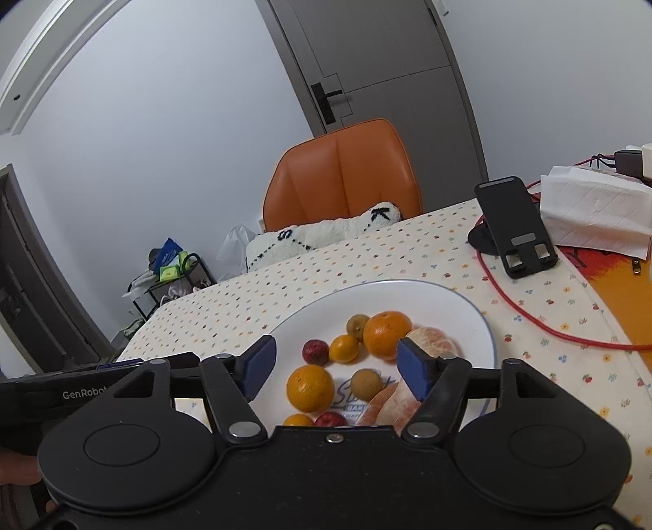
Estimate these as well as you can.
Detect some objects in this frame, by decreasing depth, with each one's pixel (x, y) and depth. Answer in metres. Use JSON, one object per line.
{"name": "black metal cart", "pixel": [193, 269], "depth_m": 1.819}
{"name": "white plastic bag", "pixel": [231, 259], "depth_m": 1.629}
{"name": "gray door", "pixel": [357, 61], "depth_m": 1.315}
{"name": "white fluffy cushion", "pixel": [267, 249], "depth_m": 0.814}
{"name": "orange leather chair", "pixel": [344, 173], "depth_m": 0.787}
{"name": "black phone stand", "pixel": [512, 229], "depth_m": 0.285}
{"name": "small red fruit", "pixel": [315, 352], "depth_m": 0.266}
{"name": "orange fruit", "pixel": [344, 348], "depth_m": 0.257}
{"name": "white plate", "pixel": [426, 303], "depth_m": 0.255}
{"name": "orange fruit", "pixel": [382, 333], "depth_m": 0.230}
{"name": "orange fruit", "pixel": [310, 388], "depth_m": 0.213}
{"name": "orange fruit", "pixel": [295, 420], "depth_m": 0.198}
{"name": "small red fruit", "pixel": [331, 419], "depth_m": 0.195}

